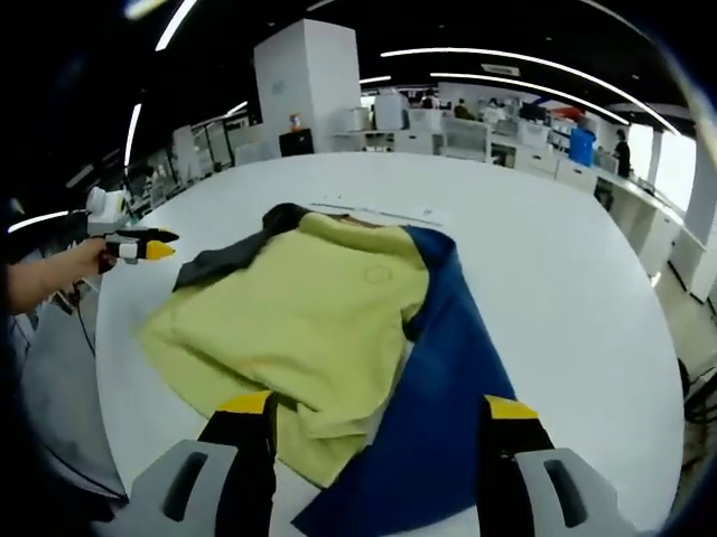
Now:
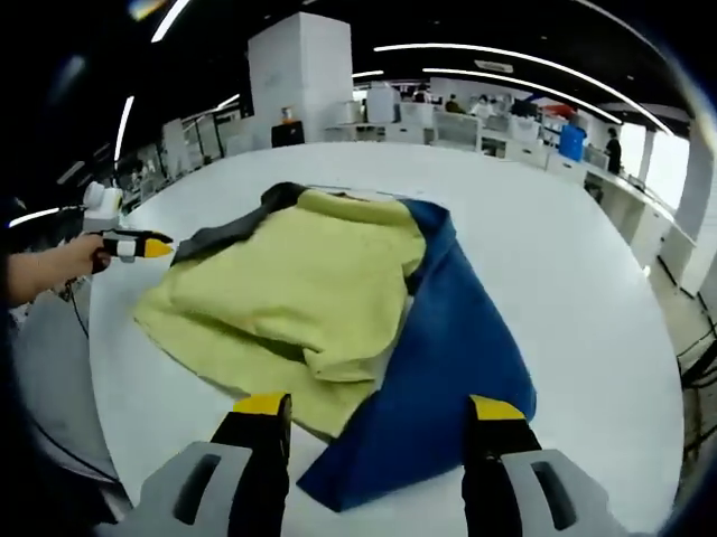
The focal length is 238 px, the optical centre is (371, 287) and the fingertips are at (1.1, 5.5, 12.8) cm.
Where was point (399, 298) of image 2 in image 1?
[396, 350]
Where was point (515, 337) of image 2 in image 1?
[514, 386]
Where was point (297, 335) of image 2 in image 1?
[293, 387]
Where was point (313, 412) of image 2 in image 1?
[306, 462]
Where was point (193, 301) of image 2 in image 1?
[193, 335]
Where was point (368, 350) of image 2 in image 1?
[361, 410]
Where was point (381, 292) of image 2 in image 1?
[378, 341]
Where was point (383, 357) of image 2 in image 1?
[377, 413]
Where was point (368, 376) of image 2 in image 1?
[360, 431]
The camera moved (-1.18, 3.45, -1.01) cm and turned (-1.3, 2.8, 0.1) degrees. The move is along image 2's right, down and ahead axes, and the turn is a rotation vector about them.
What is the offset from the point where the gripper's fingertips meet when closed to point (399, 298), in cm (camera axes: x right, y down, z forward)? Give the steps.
Same point in image 1: (396, 350)
Lens distortion: small
Corrected for the turn = (396, 350) rotated by (1.3, -2.8, -0.1) degrees = (384, 344)
Parallax in y = 344 - 298 = 46 px
Pixels from centre = 344 - 287 = 57 px
Depth = (focal length * move down - pixels from centre * move ahead) / parallax = (238 * 3.45 - 57 * (-1.01)) / 46 = (821.1 - (-57.57)) / 46 = 878.67 / 46 = 19.1 cm
Right of the camera = (x - centre x) * depth / focal length = (399 - 371) * 19.1 / 238 = 2.2 cm
Down from the camera = (y - centre y) * depth / focal length = (298 - 287) * 19.1 / 238 = 0.9 cm
From the fingertips = (right, down, depth) - fingertips = (2.2, 0.9, 19.1) - (1.1, 5.5, 12.8) = (1.1, -4.6, 6.3) cm
Between the fingers? no
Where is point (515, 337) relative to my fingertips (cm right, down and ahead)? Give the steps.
Same point in image 1: (514, 386)
Lens distortion: too large to triangulate
Depth by eye: about 17.0 cm
Right of the camera: about 12.1 cm
Down from the camera: about 4.2 cm
From the fingertips = (right, down, depth) - fingertips = (12.1, 4.2, 17.0) - (1.1, 5.5, 12.8) = (11.0, -1.3, 4.2) cm
Between the fingers? no
